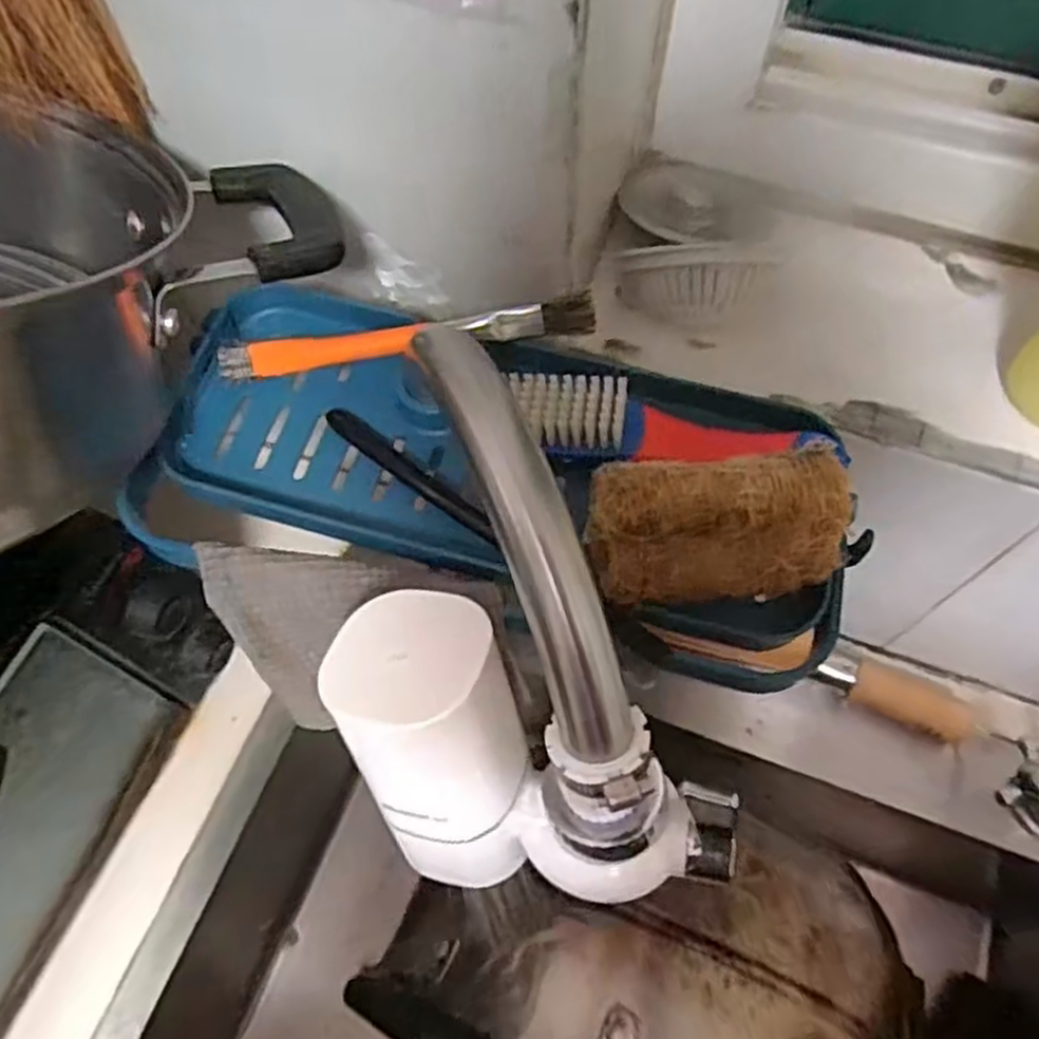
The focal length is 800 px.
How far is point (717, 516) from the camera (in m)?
0.27
